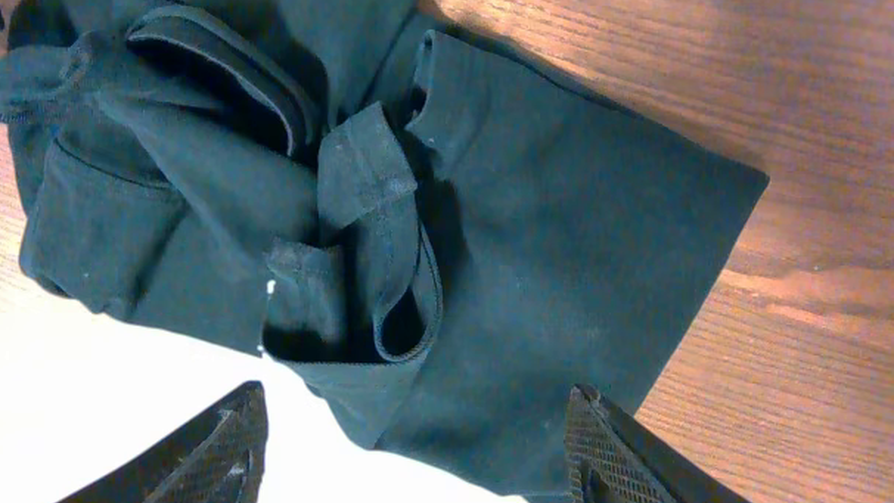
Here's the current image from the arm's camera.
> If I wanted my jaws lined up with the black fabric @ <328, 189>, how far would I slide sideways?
About 39 mm left.
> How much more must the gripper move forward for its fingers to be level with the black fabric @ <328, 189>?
Something like 124 mm.
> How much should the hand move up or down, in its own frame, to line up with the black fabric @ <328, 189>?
I'd say 8 mm up.
